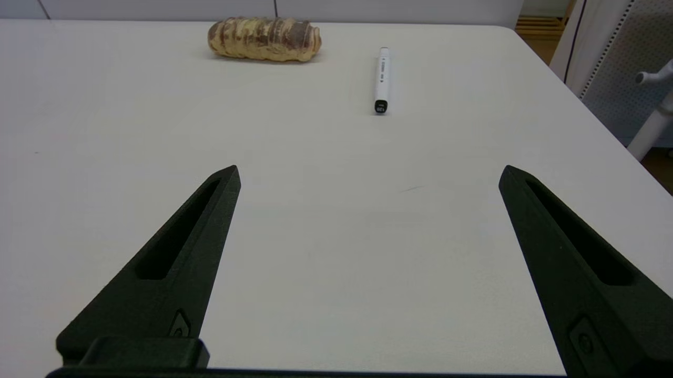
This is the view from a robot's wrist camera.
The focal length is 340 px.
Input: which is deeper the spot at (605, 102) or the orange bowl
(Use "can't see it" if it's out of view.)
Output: can't see it
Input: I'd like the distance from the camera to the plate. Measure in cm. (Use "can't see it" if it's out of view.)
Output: can't see it
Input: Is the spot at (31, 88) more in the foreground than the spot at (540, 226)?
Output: no
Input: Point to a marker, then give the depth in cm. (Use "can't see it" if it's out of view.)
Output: (381, 80), 40.3 centimetres
